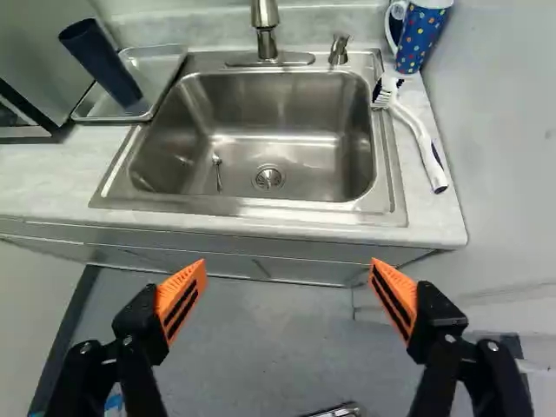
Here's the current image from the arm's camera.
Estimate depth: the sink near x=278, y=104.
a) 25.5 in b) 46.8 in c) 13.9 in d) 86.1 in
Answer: a
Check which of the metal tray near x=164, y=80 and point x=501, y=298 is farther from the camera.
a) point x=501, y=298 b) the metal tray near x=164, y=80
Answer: b
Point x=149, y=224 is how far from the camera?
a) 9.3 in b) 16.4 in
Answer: b
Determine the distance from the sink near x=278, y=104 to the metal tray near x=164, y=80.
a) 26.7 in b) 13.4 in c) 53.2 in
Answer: b
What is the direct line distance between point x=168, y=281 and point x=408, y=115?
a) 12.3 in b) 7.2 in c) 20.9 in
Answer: c
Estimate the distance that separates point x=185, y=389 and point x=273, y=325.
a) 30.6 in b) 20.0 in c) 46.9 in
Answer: b
